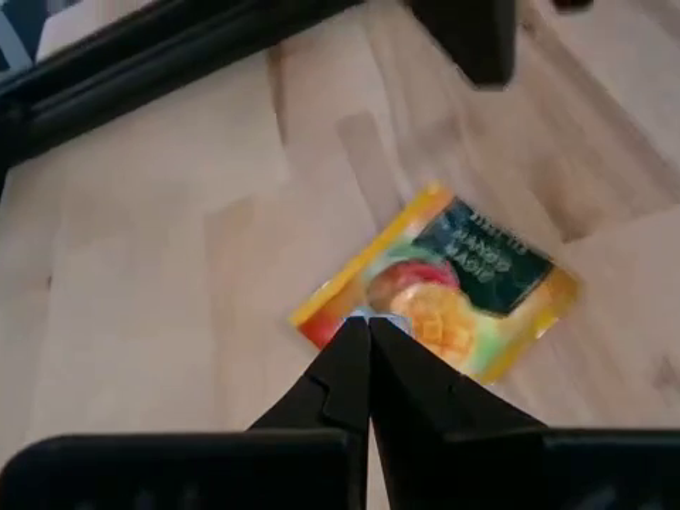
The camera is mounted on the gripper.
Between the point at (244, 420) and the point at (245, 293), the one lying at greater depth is the point at (245, 293).
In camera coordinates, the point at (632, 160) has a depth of 16.4 centimeters.
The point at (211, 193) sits 22.5 centimeters from the camera.
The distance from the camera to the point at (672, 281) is 14.1 centimeters.
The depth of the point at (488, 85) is 12.5 centimeters.
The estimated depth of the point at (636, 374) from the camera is 13.2 centimeters.
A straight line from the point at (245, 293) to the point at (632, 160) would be 15.3 centimeters long.
